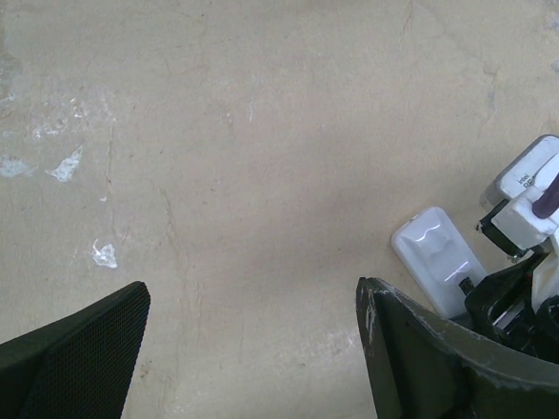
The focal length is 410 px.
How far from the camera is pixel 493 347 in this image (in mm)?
85

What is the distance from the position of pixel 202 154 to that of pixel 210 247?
0.229 ft

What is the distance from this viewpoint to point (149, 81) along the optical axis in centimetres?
30.7

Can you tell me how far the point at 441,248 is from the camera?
1.016 ft

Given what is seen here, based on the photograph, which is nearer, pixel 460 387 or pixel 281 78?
pixel 460 387

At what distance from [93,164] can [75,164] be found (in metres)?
0.013

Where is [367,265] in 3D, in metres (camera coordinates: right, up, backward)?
(0.069, -0.044, -0.322)

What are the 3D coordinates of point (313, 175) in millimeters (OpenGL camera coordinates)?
(27, 26, -320)

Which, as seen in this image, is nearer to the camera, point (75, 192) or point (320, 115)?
point (75, 192)

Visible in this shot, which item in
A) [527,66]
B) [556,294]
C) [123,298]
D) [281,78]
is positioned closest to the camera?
[123,298]

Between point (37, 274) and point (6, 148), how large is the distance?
0.093m

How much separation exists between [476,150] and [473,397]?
311 millimetres

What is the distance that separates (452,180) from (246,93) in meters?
0.182

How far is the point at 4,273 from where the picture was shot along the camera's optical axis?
0.933 feet

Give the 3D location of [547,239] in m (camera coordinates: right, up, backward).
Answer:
(0.117, -0.013, -0.176)

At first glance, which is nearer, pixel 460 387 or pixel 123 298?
pixel 460 387

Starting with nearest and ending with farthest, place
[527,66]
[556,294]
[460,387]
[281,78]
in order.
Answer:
[460,387] < [556,294] < [281,78] < [527,66]

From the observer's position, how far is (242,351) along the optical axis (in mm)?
304

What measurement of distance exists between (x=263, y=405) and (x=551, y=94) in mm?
355

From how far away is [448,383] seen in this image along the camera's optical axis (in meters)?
0.082

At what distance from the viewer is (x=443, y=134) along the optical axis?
33.8 centimetres

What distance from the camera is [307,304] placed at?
31.3 centimetres

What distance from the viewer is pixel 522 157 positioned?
182 millimetres
